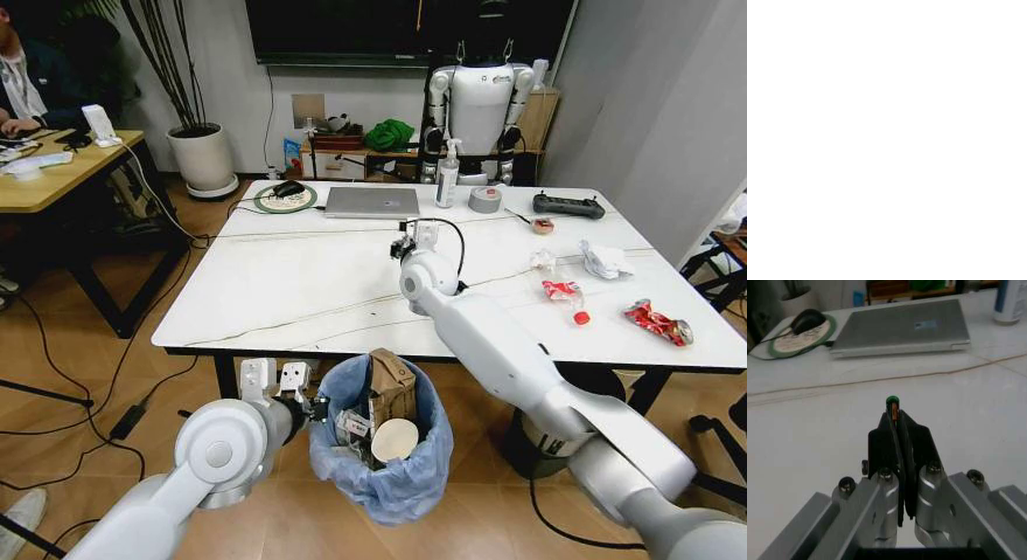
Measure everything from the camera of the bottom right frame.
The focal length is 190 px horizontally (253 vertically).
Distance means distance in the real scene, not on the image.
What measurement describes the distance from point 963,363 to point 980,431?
0.131m

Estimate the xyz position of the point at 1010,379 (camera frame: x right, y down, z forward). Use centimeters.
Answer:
(20.1, -4.9, 31.8)

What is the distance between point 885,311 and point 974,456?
1.293ft

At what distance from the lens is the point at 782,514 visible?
0.753 feet

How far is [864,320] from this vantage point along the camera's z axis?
505 millimetres

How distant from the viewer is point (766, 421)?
34.1 cm

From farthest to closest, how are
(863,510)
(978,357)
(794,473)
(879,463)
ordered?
(978,357), (794,473), (879,463), (863,510)

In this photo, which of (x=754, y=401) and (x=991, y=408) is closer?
(x=991, y=408)

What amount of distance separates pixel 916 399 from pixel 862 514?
26.6cm

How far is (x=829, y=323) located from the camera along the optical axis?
56.9 cm

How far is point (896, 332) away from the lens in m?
0.433

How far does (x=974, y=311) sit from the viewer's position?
474 mm

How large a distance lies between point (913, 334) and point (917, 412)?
0.173 meters

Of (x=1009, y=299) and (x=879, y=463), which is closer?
(x=879, y=463)

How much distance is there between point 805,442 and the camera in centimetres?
29.6

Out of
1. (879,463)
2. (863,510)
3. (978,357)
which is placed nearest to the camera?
(863,510)

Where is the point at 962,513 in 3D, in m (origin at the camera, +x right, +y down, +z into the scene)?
(0.028, 0.026, 0.072)

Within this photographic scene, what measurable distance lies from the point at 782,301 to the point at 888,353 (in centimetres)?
197.0

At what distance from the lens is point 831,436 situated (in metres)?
0.297

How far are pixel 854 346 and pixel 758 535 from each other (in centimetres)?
31.8

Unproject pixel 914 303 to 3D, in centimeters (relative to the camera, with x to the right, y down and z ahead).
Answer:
(7.4, -23.8, 52.2)

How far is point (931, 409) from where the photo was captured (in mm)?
303
